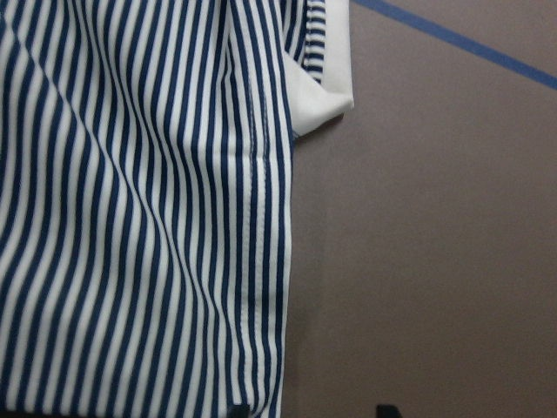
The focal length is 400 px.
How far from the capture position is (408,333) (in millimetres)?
212

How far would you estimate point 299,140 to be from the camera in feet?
0.702

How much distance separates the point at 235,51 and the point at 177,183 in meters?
0.066

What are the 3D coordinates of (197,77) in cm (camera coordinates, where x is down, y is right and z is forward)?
(-6.1, -3.8, 18.7)

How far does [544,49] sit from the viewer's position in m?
0.293

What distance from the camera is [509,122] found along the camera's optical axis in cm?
26.6

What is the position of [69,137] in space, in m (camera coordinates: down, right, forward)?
(-0.029, -0.087, 0.165)

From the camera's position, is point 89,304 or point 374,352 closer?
point 89,304

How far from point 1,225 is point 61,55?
0.078 meters

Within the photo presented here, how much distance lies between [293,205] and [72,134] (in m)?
0.104

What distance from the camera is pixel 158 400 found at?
6.43 inches

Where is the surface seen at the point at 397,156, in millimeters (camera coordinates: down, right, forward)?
(-30, 68, 231)

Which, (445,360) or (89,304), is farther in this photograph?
(445,360)

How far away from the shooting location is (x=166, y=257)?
0.560 feet

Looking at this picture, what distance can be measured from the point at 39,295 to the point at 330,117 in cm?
15.5

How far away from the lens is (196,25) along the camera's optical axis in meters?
0.193

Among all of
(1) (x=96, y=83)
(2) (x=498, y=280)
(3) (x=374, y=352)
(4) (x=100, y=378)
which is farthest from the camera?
(2) (x=498, y=280)

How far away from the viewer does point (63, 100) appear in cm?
16.9

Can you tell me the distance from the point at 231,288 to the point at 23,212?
0.090 m

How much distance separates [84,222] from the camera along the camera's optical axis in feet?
0.540

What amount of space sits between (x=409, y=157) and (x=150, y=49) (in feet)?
0.492

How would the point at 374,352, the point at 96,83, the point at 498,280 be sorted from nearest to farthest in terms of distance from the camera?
the point at 96,83
the point at 374,352
the point at 498,280
